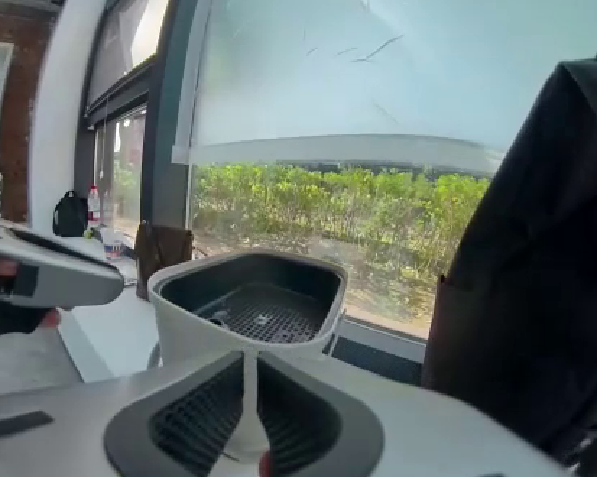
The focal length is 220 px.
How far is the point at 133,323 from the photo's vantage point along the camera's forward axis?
343 millimetres

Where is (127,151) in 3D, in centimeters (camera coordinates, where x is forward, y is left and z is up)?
(75.1, 73.9, 40.9)

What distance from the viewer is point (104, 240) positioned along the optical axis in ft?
1.918

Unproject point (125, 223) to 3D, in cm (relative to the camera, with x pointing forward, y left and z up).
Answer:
(82.4, 81.0, 8.2)

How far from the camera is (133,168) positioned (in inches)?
29.35

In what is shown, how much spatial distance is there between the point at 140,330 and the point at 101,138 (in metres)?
1.171

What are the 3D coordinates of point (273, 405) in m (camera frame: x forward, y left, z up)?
(0.083, 0.008, -0.076)

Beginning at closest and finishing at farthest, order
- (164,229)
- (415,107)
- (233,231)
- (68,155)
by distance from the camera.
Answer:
(415,107) < (164,229) < (233,231) < (68,155)

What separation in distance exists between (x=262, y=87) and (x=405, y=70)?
306 millimetres

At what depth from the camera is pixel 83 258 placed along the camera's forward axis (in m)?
0.119

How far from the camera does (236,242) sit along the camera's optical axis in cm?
56.1

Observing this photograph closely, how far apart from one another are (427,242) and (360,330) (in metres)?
0.207

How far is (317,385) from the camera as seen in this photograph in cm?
7.2

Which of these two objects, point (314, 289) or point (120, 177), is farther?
point (120, 177)

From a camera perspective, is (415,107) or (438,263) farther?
(438,263)

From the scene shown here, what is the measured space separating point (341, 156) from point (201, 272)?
0.327 m

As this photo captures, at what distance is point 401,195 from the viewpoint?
40.1cm

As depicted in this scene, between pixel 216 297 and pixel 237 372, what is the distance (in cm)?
20.6

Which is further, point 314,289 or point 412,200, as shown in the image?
point 412,200

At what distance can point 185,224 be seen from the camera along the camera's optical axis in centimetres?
60.4

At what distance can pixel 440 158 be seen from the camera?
34.5 cm

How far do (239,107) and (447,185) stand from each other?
483 mm

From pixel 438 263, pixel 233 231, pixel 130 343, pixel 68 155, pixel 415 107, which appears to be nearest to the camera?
pixel 130 343
